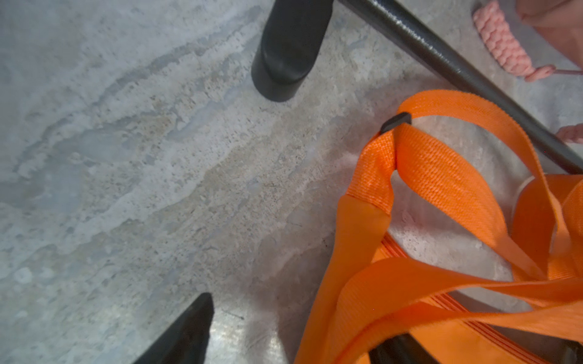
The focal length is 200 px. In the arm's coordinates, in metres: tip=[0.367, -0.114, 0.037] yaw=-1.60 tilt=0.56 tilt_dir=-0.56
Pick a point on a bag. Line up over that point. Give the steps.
Bag: pixel (383, 296)
Where the gripper would land: (275, 280)
Offset right in the picture ≈ 0.027 m
Offset up in the picture ≈ 0.013 m (as if seen from straight overhead; perspective puts the point's pixel below the landing spot)
Picture right, in the arm's axes = (cos(yaw), sin(yaw)) = (cos(-1.60), sin(-1.60)) = (-0.029, -1.000)
Picture up, in the arm's axes = (-sin(yaw), cos(yaw)) = (1.000, -0.029)
Move = offset right × picture right + offset up × picture up = 0.027 × (-0.029, -1.000) + 0.013 × (1.000, -0.029) = (0.012, -0.027) m
Target = tip + move = (0.367, -0.114) + (0.012, -0.027) = (0.379, -0.141) m
Length of the move = √(0.012² + (-0.027)²) = 0.030 m
Lined up before the move (within 0.02 m)? 0.030 ≥ 0.02, so no
